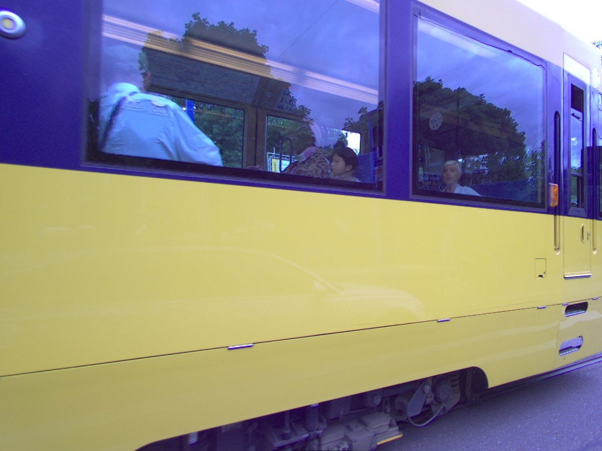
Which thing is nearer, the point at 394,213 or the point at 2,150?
the point at 2,150

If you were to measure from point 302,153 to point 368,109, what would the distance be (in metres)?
0.65

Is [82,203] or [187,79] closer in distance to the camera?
[82,203]

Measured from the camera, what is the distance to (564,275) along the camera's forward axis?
3052 mm

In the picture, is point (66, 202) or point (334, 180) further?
point (334, 180)

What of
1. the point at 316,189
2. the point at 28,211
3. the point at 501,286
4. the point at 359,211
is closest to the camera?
the point at 28,211

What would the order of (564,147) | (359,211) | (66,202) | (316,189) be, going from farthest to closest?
(564,147)
(359,211)
(316,189)
(66,202)

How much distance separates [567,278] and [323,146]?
8.05 ft

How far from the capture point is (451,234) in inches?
94.0

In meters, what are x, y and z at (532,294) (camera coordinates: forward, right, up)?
(2.78, 1.80, -0.52)

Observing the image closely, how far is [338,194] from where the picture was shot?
2.00m

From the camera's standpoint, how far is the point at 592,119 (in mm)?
3250

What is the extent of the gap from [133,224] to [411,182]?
1.51m

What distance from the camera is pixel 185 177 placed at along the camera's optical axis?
5.30 ft

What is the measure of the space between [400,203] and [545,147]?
1646mm

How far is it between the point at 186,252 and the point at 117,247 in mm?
321

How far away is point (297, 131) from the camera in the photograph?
2545 mm

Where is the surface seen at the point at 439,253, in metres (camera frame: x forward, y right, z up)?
(2.34, 0.90, -0.18)

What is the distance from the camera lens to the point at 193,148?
5.55 ft

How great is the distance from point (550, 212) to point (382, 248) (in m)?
1.82

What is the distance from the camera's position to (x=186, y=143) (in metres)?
1.61

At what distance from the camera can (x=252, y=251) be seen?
1.69 meters

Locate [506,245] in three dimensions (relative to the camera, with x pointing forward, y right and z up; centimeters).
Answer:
(266, 153, -15)
